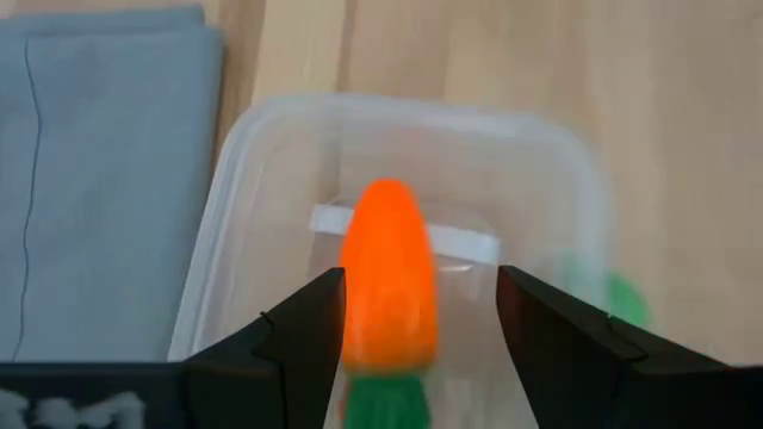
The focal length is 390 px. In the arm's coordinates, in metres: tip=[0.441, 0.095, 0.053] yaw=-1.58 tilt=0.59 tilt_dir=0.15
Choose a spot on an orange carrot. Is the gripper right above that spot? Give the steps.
Orange carrot: pixel (388, 286)
Where the gripper would land: (421, 282)
Error right in the image ≈ -0.010 m
Error up in the image ≈ -0.001 m
Image right, in the arm's axes = (cos(yaw), sin(yaw)) = (cos(-1.58), sin(-1.58)) = (-0.009, -1.000)
Image up, in the arm's axes = (-sin(yaw), cos(yaw)) = (1.000, -0.009)
Move = error right × image right + error up × image up = -0.010 × (-0.009, -1.000) + (-0.001) × (1.000, -0.009) = (-0.001, 0.010) m
New position = tip + move = (0.441, 0.095) + (-0.001, 0.010) = (0.440, 0.105) m
Distance to move = √((-0.001)² + 0.010²) = 0.010 m
Lined up (within 0.02 m)? 0.010 < 0.02, so yes
